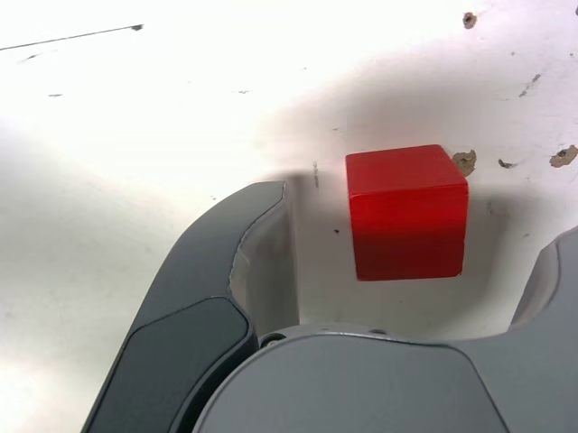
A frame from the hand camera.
From the image, the width of the red cube is estimated at 4.0 cm.
The red cube is at a depth of 12.3 cm.
